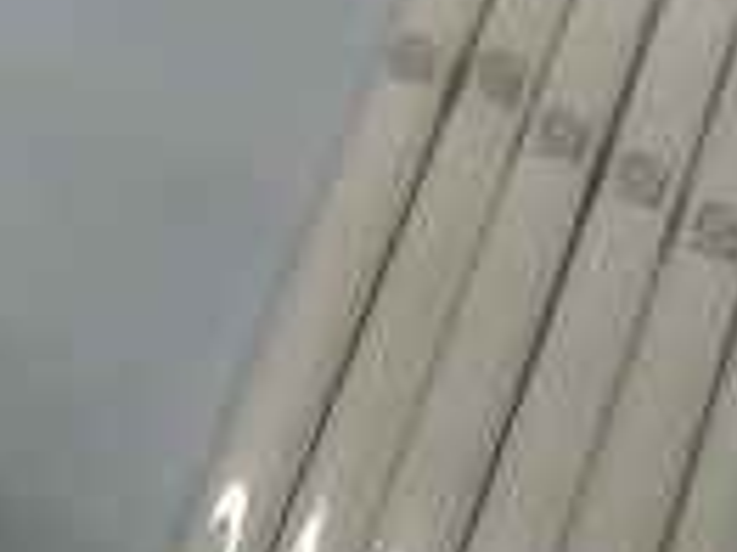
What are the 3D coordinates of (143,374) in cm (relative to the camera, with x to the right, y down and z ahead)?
(-2.0, 0.9, 10.8)

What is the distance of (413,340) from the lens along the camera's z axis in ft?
0.347

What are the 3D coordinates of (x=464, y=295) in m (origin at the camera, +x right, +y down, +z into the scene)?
(0.008, 0.002, 0.108)

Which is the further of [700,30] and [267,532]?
[700,30]

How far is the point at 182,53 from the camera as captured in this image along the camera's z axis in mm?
126

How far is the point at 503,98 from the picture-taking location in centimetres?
11.8

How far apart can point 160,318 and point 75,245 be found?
0.011 m

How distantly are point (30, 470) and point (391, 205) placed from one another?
4.0 cm

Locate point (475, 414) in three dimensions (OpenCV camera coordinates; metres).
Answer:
(0.009, 0.012, 0.102)

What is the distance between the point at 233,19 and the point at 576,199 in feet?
0.136

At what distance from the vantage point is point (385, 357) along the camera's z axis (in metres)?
0.104

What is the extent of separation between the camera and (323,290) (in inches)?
4.22

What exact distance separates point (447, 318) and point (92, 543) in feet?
0.118

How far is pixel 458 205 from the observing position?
0.368ft

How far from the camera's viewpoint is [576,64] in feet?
0.394

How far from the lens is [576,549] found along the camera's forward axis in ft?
0.319

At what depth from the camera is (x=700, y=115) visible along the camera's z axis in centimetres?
11.8

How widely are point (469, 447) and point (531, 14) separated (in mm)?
46
